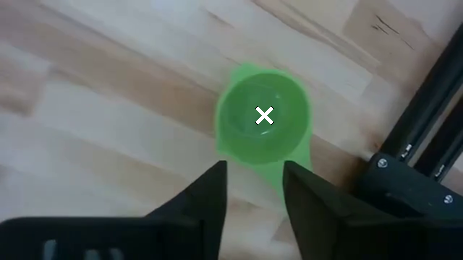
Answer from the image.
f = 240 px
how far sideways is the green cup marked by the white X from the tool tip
Right: 1.5 centimetres
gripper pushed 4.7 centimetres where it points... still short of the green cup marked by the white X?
Yes
